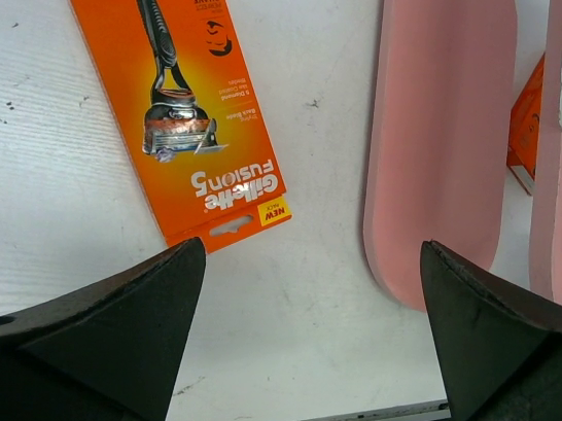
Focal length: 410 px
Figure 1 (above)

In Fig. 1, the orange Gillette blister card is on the left.
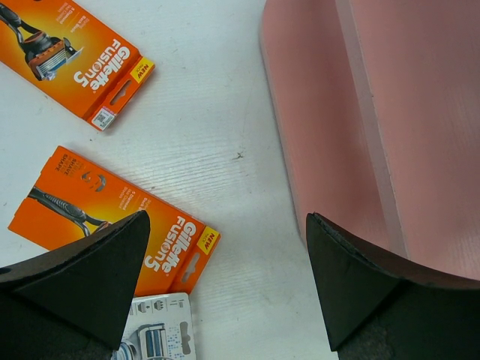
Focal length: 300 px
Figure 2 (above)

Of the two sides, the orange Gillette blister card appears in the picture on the left.
